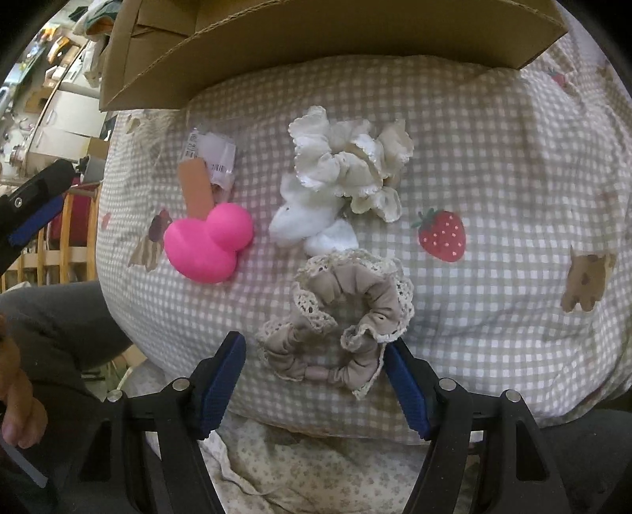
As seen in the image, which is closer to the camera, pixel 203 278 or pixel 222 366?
pixel 222 366

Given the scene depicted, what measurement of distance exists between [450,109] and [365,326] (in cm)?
11.2

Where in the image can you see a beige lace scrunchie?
(339,320)

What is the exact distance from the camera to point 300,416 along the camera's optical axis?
0.123 m

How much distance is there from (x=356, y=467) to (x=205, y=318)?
192 mm

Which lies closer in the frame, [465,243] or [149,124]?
[465,243]

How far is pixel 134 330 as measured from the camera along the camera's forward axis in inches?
7.11

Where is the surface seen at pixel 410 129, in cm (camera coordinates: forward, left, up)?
(9.6, -4.7, 7.0)

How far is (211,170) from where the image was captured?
13.5cm

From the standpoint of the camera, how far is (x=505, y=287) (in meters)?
0.084

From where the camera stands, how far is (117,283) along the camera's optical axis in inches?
7.33

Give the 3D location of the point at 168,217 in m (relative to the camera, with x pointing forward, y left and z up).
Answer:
(0.162, 0.114, 0.044)

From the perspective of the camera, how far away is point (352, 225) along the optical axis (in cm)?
11.2

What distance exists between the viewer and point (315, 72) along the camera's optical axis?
107 mm

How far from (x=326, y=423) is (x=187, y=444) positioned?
90mm

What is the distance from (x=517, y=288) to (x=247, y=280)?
0.455 ft

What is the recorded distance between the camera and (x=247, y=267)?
0.439 ft
